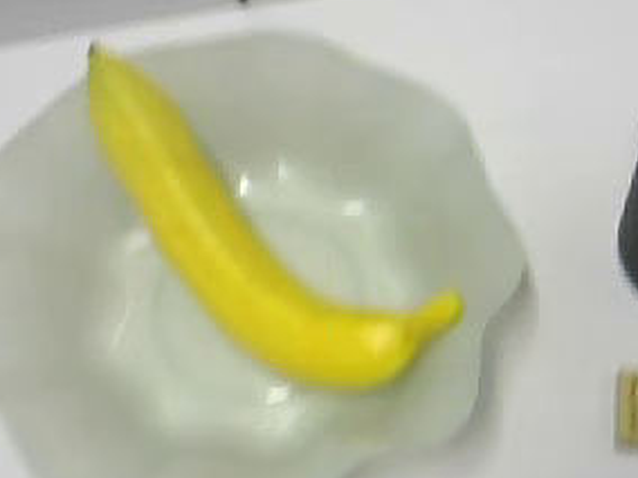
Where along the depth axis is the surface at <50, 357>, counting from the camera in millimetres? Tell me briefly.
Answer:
451 millimeters.
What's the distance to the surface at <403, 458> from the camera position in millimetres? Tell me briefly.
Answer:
The surface at <403, 458> sits about 444 millimeters away.
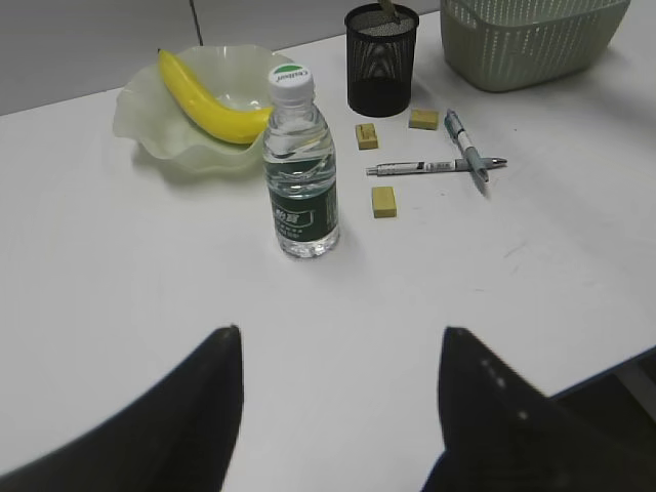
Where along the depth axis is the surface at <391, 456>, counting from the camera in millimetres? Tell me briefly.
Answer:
336 millimeters.
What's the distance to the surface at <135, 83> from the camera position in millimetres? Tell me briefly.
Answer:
The surface at <135, 83> sits about 577 millimeters away.
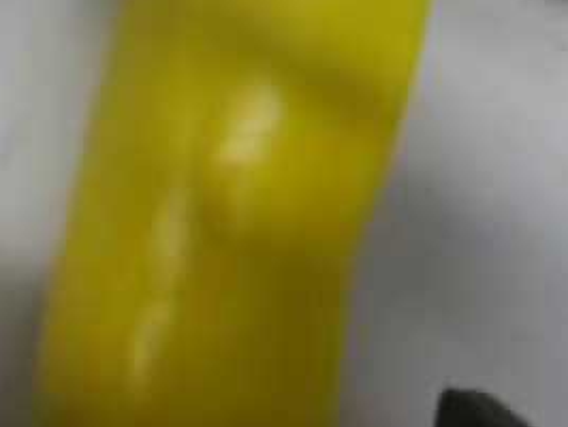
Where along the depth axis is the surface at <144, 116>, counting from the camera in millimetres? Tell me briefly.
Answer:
116 millimeters.
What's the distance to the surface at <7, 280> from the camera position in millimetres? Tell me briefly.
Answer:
The surface at <7, 280> sits about 139 millimeters away.
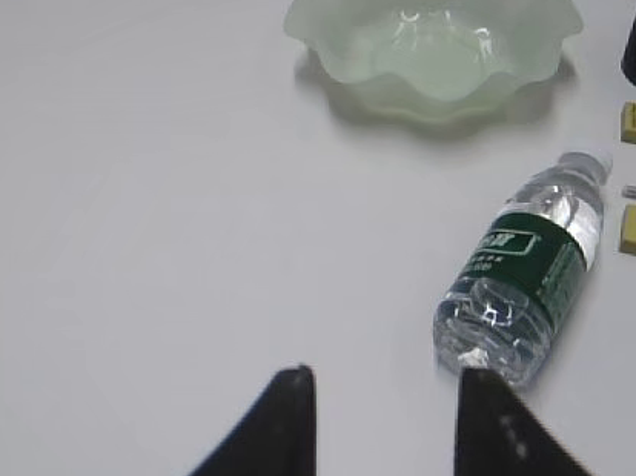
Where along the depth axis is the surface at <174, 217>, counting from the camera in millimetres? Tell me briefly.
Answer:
490 millimeters.
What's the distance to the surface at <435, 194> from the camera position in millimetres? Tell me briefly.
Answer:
The surface at <435, 194> sits about 496 millimeters away.
